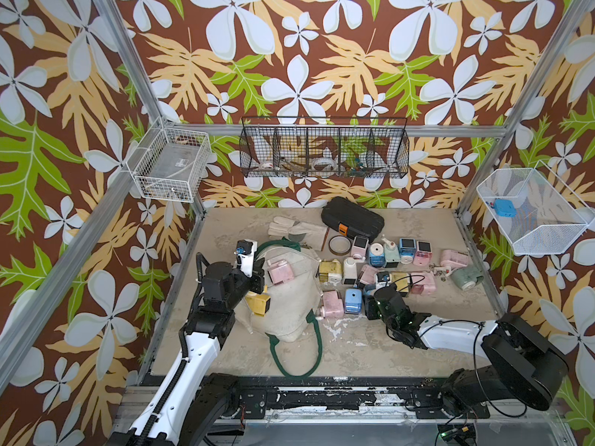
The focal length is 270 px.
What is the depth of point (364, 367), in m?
0.823
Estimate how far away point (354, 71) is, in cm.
81.9
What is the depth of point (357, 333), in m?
0.892
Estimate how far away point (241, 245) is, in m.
0.658
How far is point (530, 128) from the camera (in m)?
0.876
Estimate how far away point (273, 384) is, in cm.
80.5
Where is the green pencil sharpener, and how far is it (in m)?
(392, 260), 0.997 m
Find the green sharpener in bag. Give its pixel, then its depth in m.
(466, 277), 0.961 m
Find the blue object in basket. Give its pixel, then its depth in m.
(502, 207), 0.876 m
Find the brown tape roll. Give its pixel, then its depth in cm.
(339, 245), 111.1 cm
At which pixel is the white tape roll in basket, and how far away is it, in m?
(321, 163), 1.004 m
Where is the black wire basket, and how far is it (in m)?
(317, 147), 1.000 m
